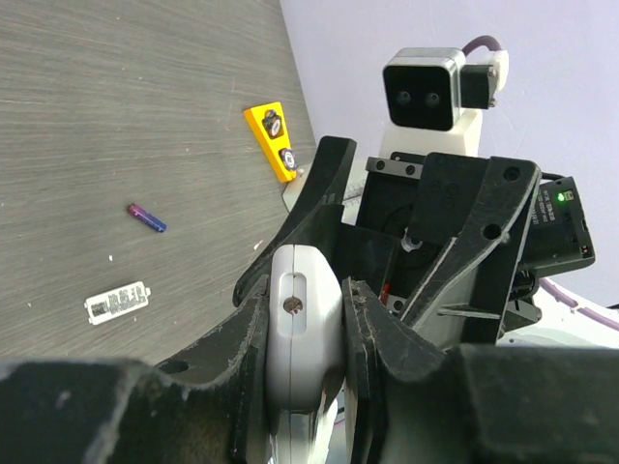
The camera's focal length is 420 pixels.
Seen from the camera, of the spot at (603, 356) and the spot at (321, 132) the further one is the spot at (321, 132).
Comparing the spot at (328, 166) and the spot at (33, 380), the smaller distance from the camera belongs to the spot at (33, 380).
From the viewpoint of this photo, the spot at (455, 84) is 22.4 centimetres away.
From the look of it, the spot at (445, 167) is 22.5 centimetres from the camera.
The distance between the lens and the spot at (589, 70) is 65.7 centimetres.
Between the spot at (603, 356) and the spot at (589, 70), the distance is 80.6 centimetres.
